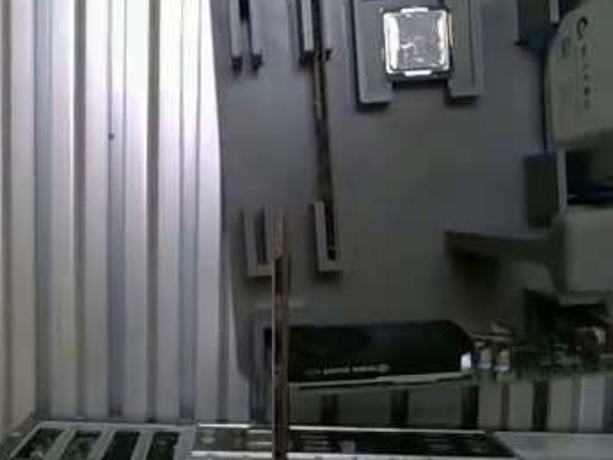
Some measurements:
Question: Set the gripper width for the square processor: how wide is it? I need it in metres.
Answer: 0.034 meters

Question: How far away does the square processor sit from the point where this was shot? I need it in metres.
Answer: 0.355 meters

